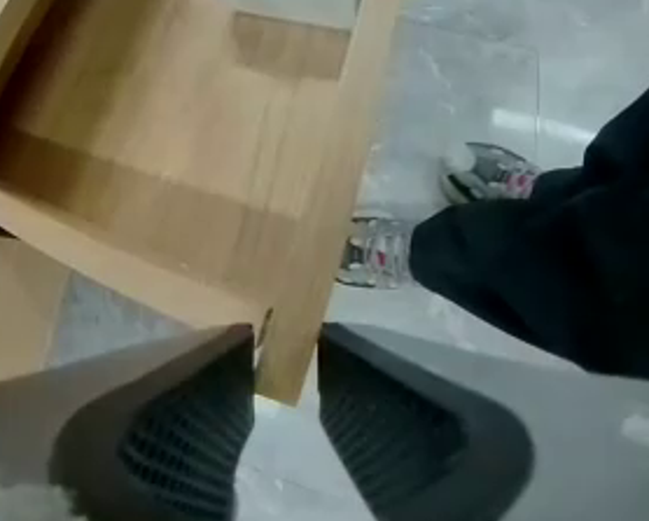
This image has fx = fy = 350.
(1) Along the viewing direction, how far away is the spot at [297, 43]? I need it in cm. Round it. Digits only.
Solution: 18
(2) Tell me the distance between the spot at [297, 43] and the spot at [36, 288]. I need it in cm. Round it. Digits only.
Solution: 24
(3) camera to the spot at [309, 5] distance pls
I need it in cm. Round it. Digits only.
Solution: 15
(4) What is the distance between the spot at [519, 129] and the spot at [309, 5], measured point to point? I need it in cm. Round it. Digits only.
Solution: 50
